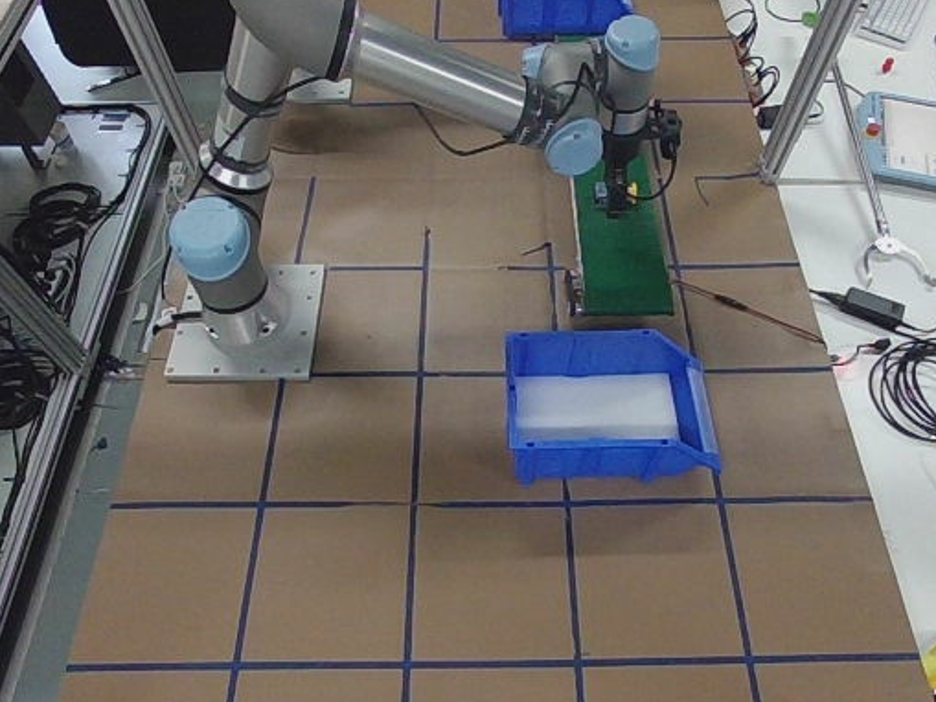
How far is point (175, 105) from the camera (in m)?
1.244
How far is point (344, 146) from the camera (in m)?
1.462
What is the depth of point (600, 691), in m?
0.925
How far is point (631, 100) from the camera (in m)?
0.990
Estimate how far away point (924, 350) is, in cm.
128.0
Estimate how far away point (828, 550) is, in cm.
101.7
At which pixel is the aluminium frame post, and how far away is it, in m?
(839, 13), 1.099 m
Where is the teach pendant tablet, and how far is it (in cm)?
(916, 142), 152.7 cm
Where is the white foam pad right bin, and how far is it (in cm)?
(550, 407), 111.4 cm
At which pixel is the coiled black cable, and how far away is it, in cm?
(894, 383), 124.5 cm
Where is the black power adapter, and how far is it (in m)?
(865, 302), 1.327 m
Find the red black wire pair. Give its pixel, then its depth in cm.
(734, 305), 124.6 cm
